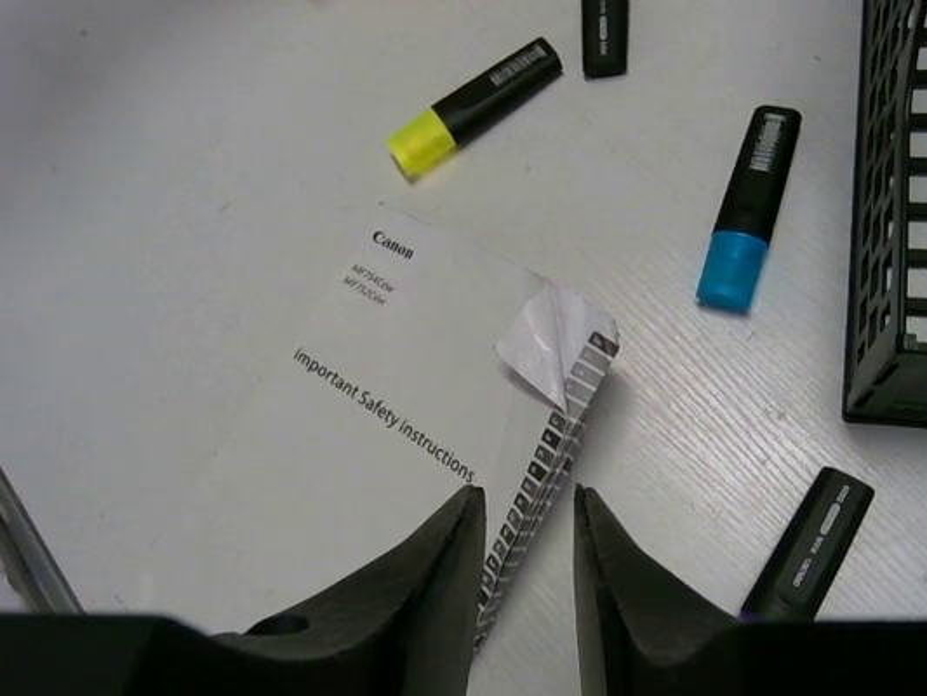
Question: Camera distance of the purple highlighter at column 814, row 543? Answer in centimetres. Reply in plain English.
Answer: Seen from the camera, the purple highlighter at column 814, row 543 lies at a depth of 28.5cm.

Question: Is the purple highlighter at column 814, row 543 on the left or right of the gripper as seen in the photo? Reply in plain English.
Answer: From the hand's current position, the purple highlighter at column 814, row 543 is to the right.

